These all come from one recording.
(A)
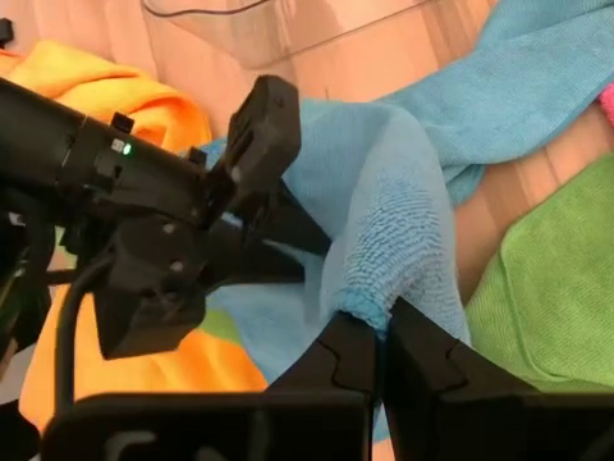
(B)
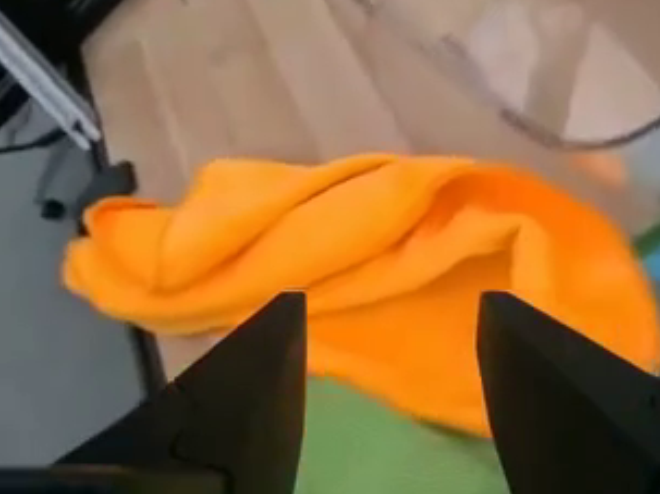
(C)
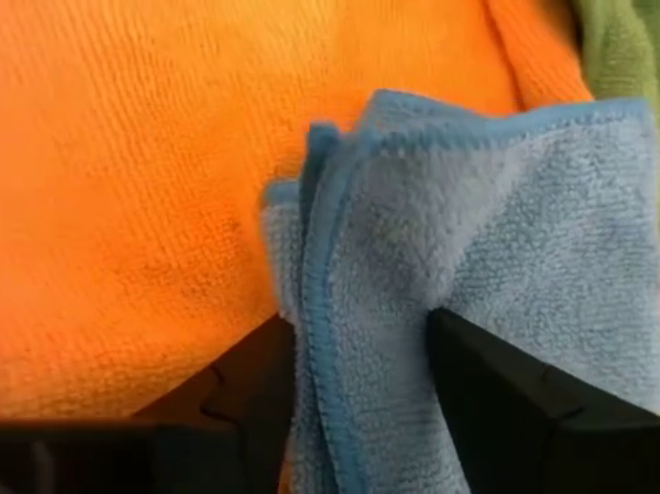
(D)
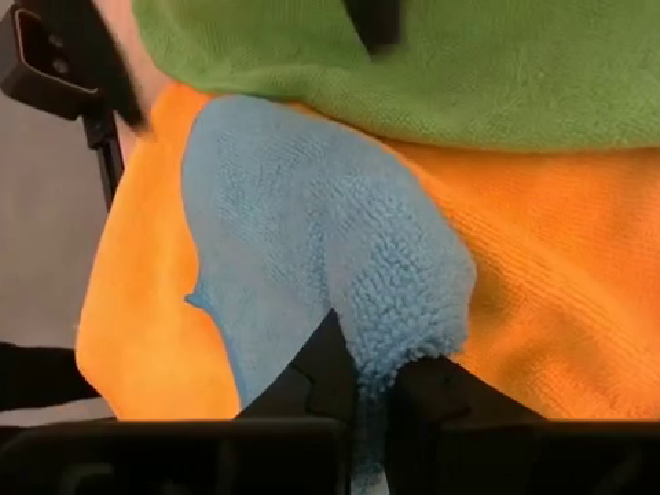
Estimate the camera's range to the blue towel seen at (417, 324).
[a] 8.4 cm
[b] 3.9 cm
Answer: [a] 8.4 cm
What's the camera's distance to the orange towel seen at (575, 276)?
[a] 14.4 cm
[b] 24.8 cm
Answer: [a] 14.4 cm
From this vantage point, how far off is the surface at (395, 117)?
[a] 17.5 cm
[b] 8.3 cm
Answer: [a] 17.5 cm
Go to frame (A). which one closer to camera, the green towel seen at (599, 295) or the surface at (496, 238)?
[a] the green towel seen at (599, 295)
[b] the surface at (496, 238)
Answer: [a] the green towel seen at (599, 295)
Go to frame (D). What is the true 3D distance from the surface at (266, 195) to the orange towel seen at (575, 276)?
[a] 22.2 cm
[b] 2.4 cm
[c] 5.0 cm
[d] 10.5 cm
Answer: [d] 10.5 cm
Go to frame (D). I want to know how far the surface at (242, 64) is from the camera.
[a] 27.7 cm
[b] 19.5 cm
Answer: [b] 19.5 cm
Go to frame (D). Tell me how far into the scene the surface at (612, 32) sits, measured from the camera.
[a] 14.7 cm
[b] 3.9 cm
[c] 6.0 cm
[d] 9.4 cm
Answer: [a] 14.7 cm
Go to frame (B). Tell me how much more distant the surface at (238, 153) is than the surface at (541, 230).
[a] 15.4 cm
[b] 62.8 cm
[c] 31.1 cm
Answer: [a] 15.4 cm
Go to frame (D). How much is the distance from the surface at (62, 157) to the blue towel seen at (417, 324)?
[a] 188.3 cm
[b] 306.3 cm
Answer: [a] 188.3 cm
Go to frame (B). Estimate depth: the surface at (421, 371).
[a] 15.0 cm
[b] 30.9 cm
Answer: [b] 30.9 cm
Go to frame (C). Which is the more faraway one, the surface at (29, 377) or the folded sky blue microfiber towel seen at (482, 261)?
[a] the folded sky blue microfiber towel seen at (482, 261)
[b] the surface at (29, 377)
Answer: [a] the folded sky blue microfiber towel seen at (482, 261)
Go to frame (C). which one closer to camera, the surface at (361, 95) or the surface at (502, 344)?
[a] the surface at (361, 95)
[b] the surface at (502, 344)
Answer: [b] the surface at (502, 344)
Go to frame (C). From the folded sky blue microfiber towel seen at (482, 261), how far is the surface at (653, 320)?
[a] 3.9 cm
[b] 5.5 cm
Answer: [b] 5.5 cm
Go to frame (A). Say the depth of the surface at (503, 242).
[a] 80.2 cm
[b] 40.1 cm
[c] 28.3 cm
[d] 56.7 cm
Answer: [c] 28.3 cm
